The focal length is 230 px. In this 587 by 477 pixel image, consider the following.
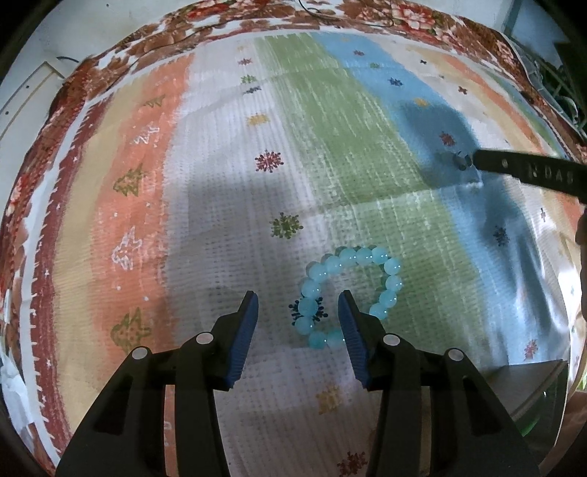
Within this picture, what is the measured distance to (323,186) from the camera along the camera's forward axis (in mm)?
165

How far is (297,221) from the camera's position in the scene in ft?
0.506

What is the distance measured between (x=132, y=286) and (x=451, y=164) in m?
0.301

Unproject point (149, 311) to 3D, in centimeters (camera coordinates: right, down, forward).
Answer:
(-10.3, 4.9, 12.8)

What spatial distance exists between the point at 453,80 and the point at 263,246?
1.447 feet

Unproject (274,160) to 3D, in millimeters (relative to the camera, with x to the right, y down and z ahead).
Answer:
(-18, -66, 173)

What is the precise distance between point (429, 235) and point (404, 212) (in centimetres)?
2.7

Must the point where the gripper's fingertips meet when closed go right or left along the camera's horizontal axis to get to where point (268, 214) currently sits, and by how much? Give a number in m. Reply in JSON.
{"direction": "left", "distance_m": 0.020}

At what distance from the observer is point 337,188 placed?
0.538ft

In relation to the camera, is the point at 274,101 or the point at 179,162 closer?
the point at 179,162

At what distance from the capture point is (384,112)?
199 mm

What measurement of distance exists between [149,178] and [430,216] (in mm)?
246

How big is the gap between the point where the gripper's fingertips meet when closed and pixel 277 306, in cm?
1.3

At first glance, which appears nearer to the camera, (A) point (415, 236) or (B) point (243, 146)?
(A) point (415, 236)

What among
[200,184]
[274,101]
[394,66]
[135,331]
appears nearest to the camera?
[135,331]

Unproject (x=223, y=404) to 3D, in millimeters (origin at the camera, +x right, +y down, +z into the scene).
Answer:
(-45, 99, 106)

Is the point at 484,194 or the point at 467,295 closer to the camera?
the point at 467,295

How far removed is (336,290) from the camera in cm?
13.7

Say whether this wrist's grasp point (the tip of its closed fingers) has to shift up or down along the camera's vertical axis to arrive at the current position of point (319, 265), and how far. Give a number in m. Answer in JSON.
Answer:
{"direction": "up", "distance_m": 0.020}

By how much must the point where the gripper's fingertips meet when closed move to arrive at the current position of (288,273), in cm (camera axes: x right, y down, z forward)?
(-0.5, -1.5, 1.0)

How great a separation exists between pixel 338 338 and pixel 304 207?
0.090 meters

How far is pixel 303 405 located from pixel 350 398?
0.095 feet

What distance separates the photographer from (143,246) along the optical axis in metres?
0.146

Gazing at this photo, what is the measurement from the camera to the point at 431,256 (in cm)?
14.5

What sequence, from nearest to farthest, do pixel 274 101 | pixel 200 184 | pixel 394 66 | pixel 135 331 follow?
1. pixel 135 331
2. pixel 200 184
3. pixel 274 101
4. pixel 394 66

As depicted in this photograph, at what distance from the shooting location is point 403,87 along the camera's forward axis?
22.4cm

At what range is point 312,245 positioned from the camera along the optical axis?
0.148 meters
